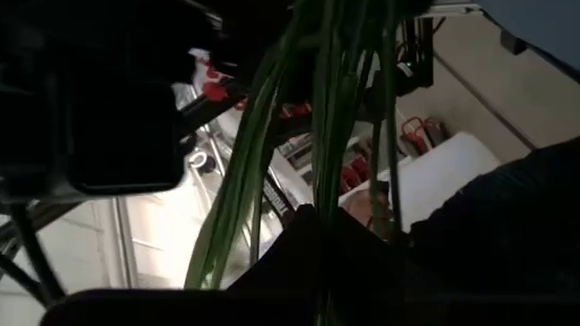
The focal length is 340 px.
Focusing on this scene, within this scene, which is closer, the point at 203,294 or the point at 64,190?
the point at 203,294

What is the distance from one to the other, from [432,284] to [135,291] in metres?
0.05

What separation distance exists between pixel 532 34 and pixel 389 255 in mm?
440

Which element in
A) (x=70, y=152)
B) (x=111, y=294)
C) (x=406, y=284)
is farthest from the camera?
(x=70, y=152)

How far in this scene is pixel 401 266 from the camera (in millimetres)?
66

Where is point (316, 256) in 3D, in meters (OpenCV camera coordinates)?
(0.005, 0.020, 0.072)

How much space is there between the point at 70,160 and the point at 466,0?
506 millimetres

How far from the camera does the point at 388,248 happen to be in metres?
0.07

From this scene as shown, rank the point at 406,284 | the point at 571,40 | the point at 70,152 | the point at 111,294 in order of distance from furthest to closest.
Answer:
1. the point at 571,40
2. the point at 70,152
3. the point at 406,284
4. the point at 111,294

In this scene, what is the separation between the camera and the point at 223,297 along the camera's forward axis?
0.04m

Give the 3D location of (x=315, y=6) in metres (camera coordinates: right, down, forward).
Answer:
(0.009, -0.053, 0.116)

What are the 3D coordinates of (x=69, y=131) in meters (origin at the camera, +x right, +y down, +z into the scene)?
(-0.076, -0.011, 0.117)

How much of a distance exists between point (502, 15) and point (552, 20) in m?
0.07

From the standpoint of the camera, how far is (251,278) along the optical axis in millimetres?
61

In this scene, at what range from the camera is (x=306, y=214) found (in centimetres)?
9.7

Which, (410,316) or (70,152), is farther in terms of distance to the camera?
(70,152)

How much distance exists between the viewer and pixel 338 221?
3.61 inches

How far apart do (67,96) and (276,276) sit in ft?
0.33

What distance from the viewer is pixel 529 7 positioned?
1.210 ft

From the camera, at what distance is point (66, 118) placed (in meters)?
0.12

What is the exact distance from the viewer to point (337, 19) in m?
0.11

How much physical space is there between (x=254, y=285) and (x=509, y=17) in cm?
47.8
